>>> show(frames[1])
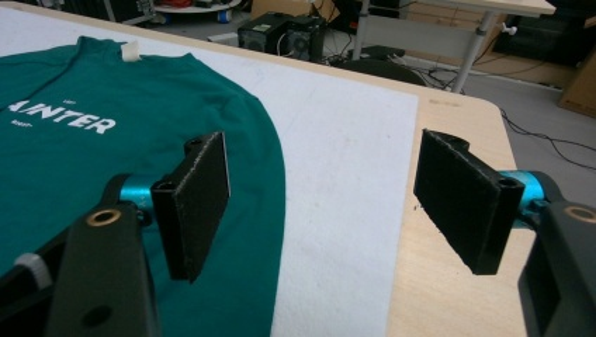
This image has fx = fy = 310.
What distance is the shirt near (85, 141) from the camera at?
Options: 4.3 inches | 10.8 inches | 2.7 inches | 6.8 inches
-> 10.8 inches
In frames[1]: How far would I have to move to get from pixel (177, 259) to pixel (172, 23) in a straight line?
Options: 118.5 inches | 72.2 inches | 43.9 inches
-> 118.5 inches
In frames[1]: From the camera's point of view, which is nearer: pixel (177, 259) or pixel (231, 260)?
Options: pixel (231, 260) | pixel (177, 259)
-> pixel (177, 259)
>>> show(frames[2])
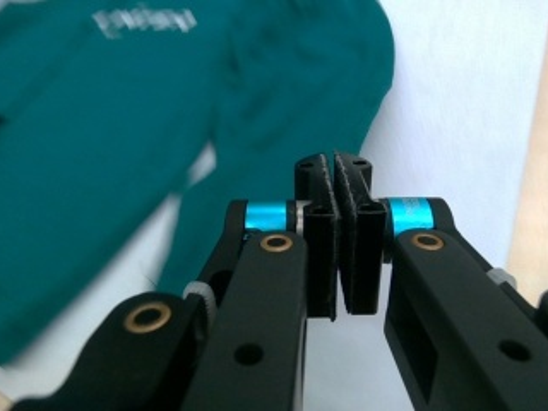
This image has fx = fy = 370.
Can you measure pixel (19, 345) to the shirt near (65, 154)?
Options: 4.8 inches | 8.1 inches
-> 4.8 inches
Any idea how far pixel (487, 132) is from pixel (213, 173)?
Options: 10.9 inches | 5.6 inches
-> 5.6 inches
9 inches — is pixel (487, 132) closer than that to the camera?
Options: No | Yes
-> Yes
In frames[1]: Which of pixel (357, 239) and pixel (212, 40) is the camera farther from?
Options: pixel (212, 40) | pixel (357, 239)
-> pixel (212, 40)
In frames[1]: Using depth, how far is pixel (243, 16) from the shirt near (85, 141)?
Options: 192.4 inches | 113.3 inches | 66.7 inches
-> 113.3 inches
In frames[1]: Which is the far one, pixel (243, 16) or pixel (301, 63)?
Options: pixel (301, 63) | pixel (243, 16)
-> pixel (243, 16)
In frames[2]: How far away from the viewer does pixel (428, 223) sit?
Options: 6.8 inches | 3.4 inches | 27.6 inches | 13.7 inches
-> 3.4 inches
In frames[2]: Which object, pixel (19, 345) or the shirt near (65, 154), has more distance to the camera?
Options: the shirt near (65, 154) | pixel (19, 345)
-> the shirt near (65, 154)
